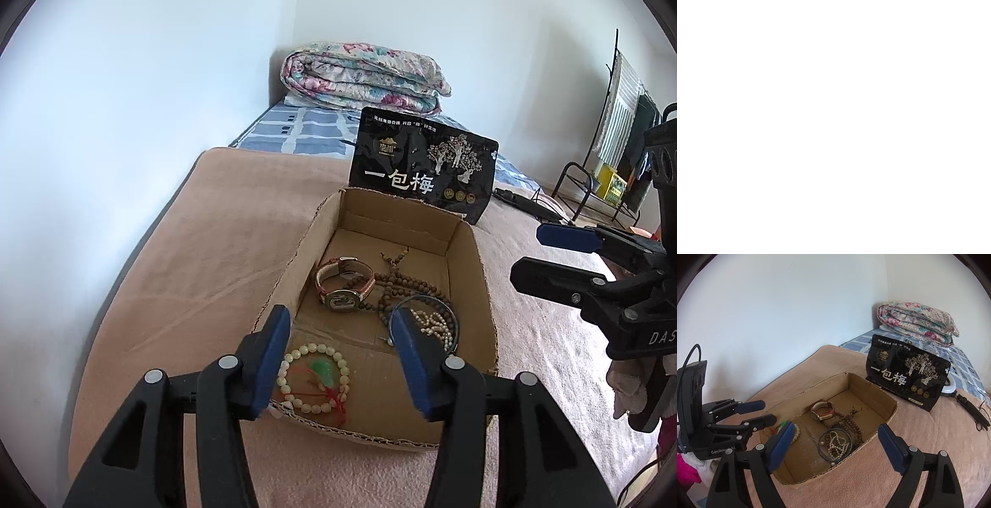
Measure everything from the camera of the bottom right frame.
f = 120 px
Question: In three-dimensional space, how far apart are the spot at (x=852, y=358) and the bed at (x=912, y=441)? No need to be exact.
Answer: Approx. 38 centimeters

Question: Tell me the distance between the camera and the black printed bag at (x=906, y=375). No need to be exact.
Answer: Approx. 28 centimeters

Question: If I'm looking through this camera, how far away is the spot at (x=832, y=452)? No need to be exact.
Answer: Approx. 21 centimeters

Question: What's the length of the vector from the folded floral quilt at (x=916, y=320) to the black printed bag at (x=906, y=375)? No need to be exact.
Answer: Approx. 80 centimeters

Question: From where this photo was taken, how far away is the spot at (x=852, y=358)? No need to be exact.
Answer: Approx. 49 centimeters

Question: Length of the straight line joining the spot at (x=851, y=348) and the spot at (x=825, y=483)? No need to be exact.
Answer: Approx. 61 centimeters

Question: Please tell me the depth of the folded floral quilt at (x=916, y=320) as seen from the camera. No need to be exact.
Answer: Approx. 68 centimeters

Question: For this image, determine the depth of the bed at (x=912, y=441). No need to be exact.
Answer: Approx. 21 centimeters

